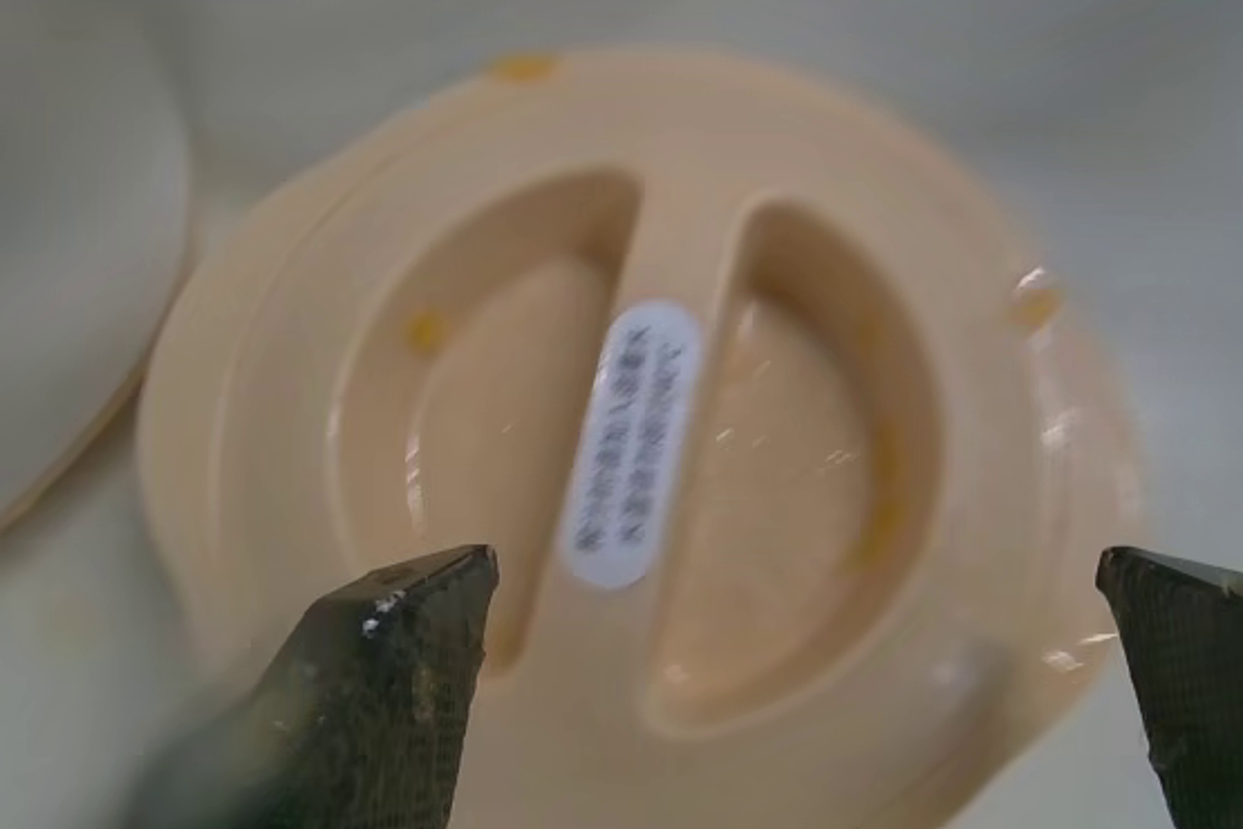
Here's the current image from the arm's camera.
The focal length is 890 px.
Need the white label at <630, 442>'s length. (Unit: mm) 40 mm, roughly.
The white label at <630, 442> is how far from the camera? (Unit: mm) Looks like 113 mm.
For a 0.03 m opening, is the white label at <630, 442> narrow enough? Yes
